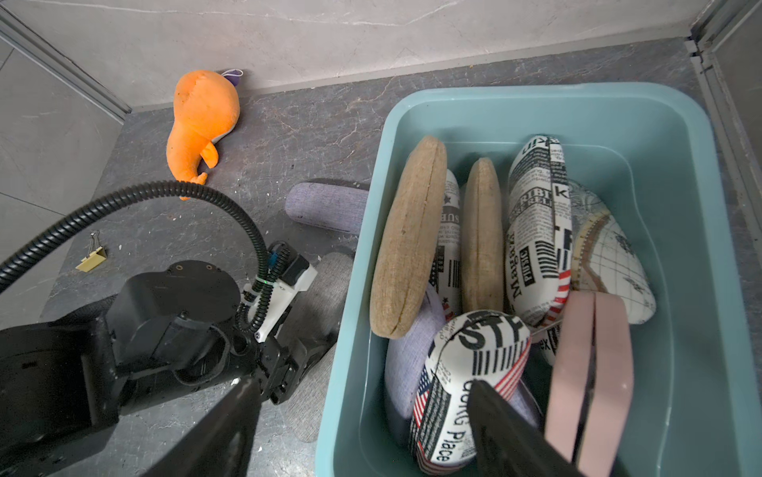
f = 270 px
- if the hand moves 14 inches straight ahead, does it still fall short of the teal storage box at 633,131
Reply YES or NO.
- NO.
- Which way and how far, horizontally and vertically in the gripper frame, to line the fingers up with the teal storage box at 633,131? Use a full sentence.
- Move the gripper 21.4 centimeters to the right and 6.4 centimeters up.
